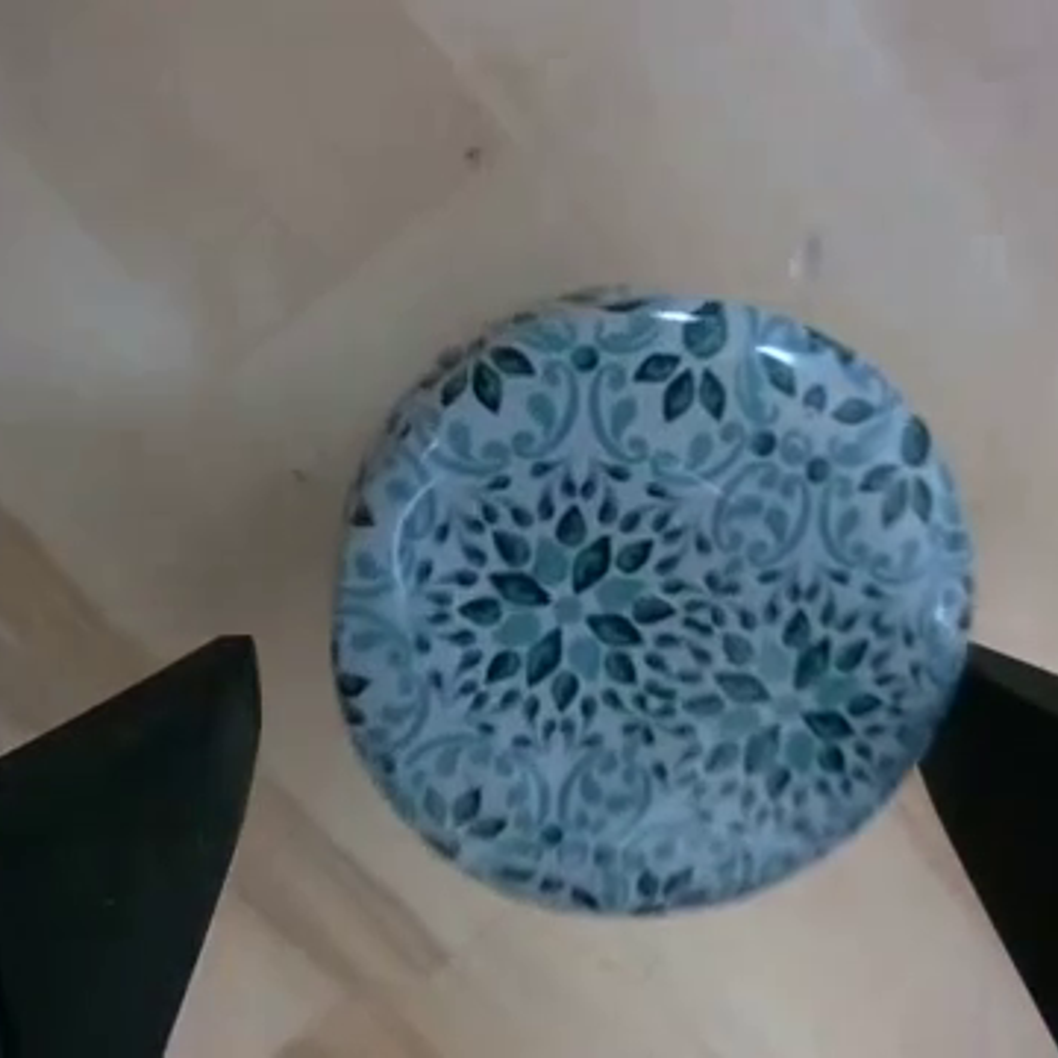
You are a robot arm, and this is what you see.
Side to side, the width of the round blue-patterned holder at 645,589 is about 60 mm.
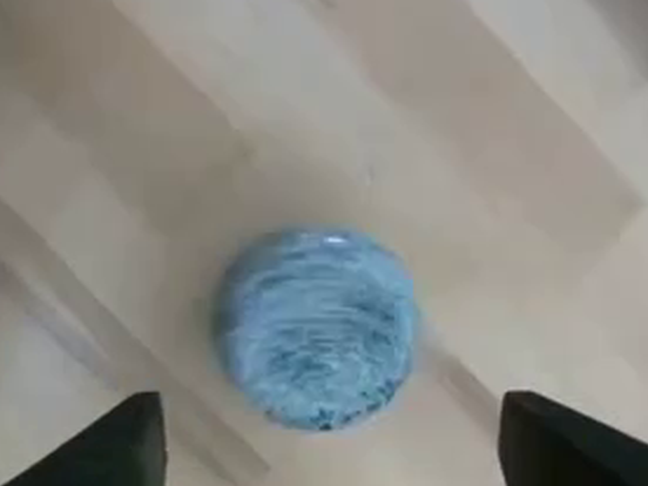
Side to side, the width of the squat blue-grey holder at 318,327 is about 65 mm.
